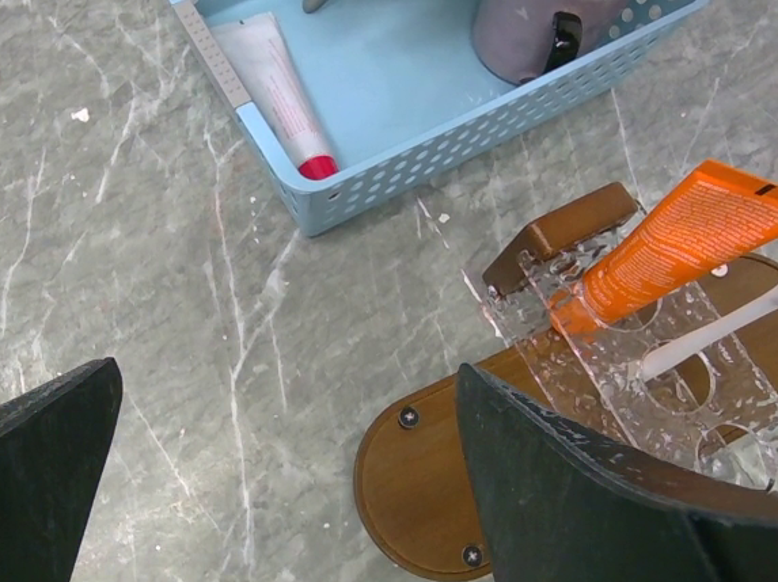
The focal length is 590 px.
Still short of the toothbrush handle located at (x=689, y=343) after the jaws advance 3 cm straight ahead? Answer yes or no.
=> yes
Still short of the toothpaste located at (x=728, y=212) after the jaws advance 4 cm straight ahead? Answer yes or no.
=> yes
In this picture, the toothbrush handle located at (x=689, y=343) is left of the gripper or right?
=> Right, judging by the image.
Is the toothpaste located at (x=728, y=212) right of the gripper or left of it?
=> From what I can see, right.
